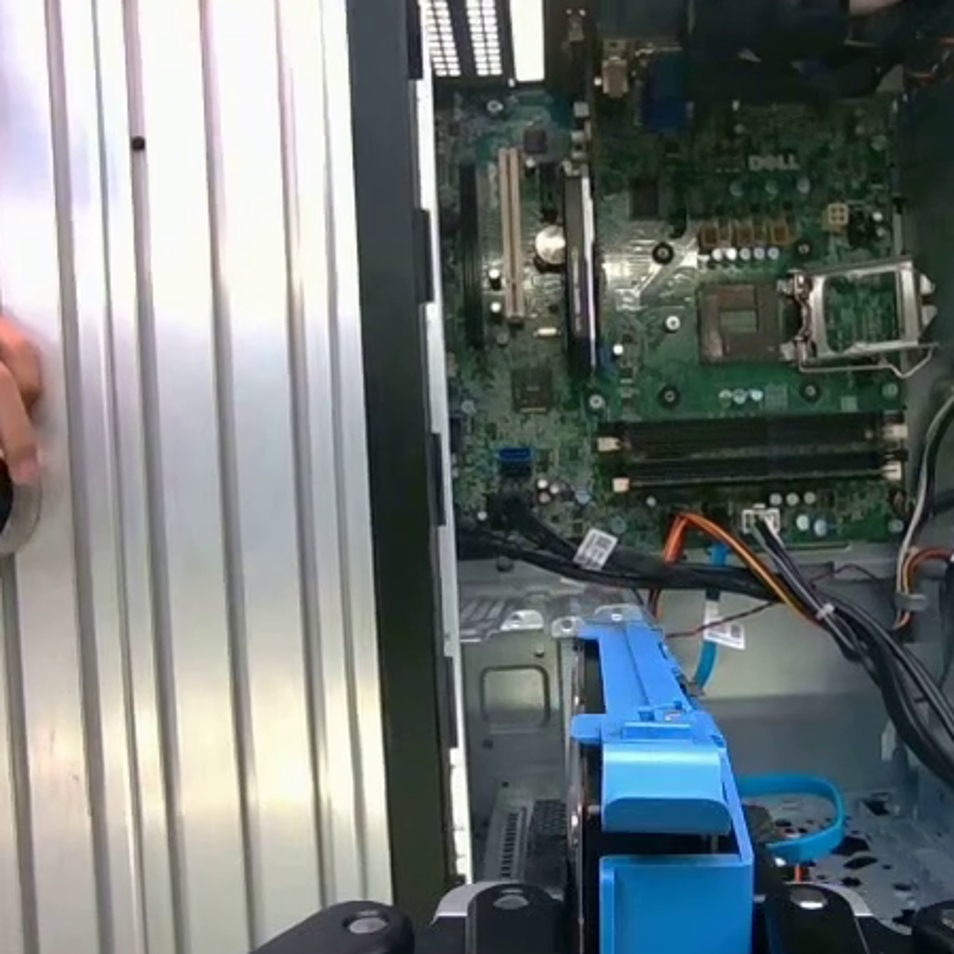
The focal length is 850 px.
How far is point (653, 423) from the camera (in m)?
0.435
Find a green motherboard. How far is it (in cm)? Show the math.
Location: (683, 409)
Endpoints: (671, 130), (671, 513)
Size in the image = 513 − 130 = 383 px
Physical size ≈ 20.2 cm
Distance from the camera = focal length × physical size / size in the image = 850 × 20.2 / 383 = 44.8 cm
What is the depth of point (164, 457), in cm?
44.9
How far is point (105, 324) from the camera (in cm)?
44.9
